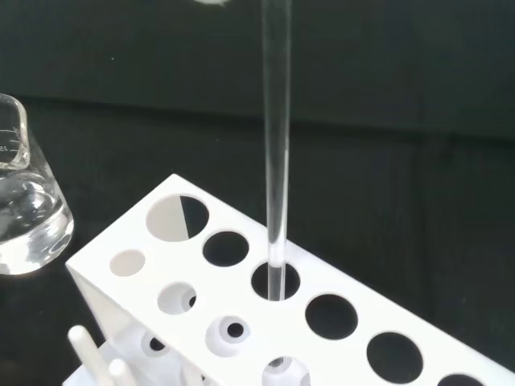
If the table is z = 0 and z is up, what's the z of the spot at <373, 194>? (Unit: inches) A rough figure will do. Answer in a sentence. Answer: It's 0 inches up.
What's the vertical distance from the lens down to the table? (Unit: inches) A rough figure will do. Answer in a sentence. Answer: It's 11 inches up.
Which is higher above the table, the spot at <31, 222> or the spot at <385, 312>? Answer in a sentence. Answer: It's the spot at <385, 312>.
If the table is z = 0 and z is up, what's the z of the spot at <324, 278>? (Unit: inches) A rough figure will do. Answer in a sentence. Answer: Its height is 3 inches.
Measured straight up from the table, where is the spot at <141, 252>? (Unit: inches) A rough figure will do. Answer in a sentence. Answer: Its height is 3 inches.
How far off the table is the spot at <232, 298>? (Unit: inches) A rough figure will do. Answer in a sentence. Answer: Its height is 3 inches.
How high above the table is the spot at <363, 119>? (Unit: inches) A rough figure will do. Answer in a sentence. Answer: It's 0 inches up.
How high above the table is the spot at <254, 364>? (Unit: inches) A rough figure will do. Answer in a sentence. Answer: It's 4 inches up.
